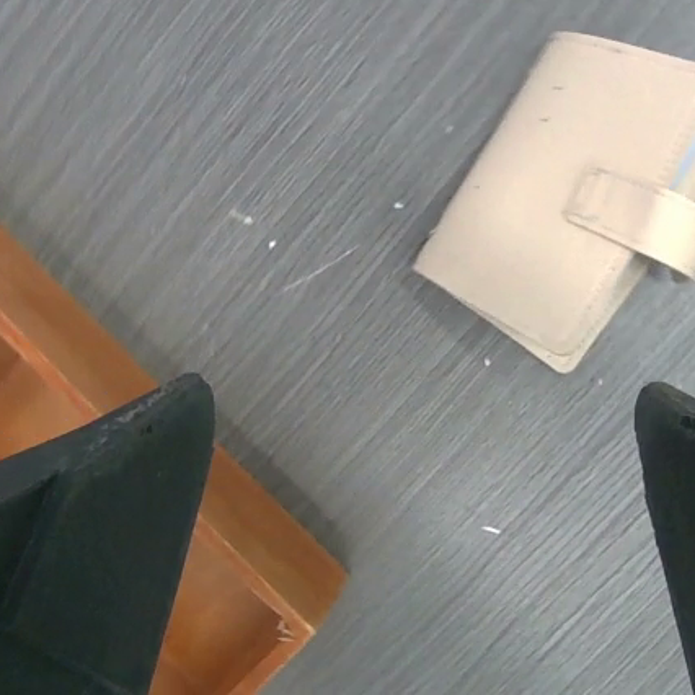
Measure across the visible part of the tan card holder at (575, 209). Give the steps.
Actual span ≈ 10.5 cm
Edges: (513, 338), (682, 60)
Apparent span = sqrt((682 - 513)^2 + (338 - 60)^2) = 325 px
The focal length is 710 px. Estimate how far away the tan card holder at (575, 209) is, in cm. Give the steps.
Depth = focal length * actual span / apparent span = 710 * 10.5 / 325 = 22.9 cm
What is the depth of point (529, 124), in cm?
25.3
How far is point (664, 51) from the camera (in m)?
0.269
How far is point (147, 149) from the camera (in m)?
0.300
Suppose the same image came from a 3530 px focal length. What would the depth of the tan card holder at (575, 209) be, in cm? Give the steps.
Depth = focal length * actual span / apparent span = 3530 * 10.5 / 325 = 114.0 cm
